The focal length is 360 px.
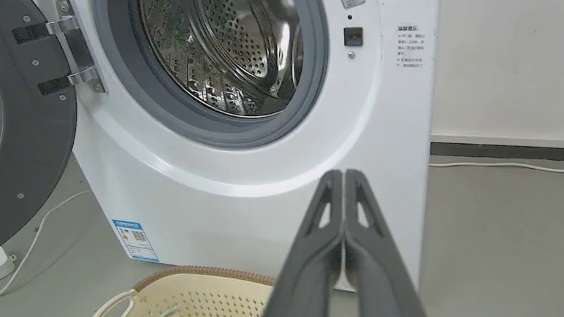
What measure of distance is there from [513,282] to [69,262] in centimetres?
96.5

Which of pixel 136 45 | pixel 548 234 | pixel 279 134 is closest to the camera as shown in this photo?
pixel 279 134

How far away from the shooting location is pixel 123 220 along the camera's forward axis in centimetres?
74.6

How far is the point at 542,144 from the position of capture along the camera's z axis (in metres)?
0.87

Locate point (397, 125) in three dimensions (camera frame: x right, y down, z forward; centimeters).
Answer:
(14.4, -4.2, 43.4)

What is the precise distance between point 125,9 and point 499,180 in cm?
90.0

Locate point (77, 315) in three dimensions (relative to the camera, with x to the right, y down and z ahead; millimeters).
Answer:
(-399, 308, 757)

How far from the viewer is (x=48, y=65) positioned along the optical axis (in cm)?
53.3

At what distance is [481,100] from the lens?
0.88 metres

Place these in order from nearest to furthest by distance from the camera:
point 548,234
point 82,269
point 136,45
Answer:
point 136,45 < point 548,234 < point 82,269

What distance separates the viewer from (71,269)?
2.868 feet

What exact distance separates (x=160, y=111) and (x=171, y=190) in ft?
0.45

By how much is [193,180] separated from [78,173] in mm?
819

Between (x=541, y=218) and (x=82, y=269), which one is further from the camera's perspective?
(x=82, y=269)

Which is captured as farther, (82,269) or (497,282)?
(82,269)

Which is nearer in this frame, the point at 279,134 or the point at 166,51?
the point at 279,134

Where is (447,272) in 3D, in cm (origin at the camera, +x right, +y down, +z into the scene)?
(32.6, 22.7, 67.3)

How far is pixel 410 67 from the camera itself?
392 mm

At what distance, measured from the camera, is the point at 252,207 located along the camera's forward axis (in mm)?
602

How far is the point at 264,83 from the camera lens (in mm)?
912

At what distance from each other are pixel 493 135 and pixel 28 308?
1.16 metres

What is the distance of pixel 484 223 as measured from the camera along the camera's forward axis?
761 millimetres

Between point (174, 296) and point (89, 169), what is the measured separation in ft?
0.91
